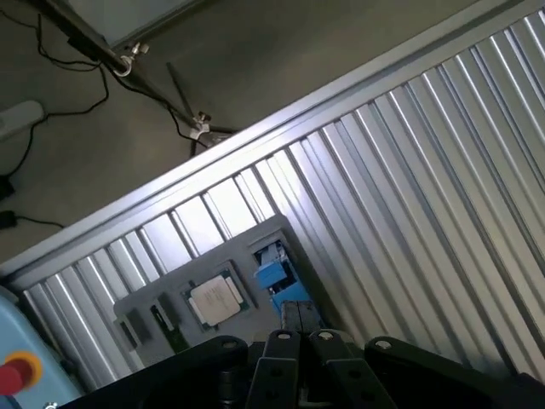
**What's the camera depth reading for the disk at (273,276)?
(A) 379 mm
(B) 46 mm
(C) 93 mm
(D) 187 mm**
(D)

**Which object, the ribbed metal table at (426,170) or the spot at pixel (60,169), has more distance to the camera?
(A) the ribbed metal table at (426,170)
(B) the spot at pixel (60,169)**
(B)

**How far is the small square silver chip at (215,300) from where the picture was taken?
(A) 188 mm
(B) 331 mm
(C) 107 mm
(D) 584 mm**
(B)

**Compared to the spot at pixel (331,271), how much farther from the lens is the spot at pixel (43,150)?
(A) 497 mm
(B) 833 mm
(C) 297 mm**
(B)

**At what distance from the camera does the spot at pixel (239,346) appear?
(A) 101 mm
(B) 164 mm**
(A)

